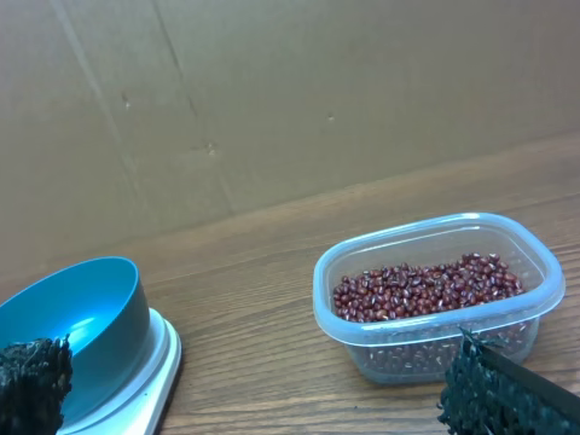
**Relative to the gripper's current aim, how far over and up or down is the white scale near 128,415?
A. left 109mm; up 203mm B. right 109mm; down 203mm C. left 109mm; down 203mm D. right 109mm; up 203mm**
C

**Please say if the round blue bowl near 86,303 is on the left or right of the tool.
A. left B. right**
A

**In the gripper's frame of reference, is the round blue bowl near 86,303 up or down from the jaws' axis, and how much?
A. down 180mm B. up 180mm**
A

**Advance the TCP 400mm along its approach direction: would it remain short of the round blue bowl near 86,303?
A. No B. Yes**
A

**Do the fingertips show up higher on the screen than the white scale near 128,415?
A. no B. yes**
B

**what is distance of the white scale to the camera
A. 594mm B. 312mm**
B

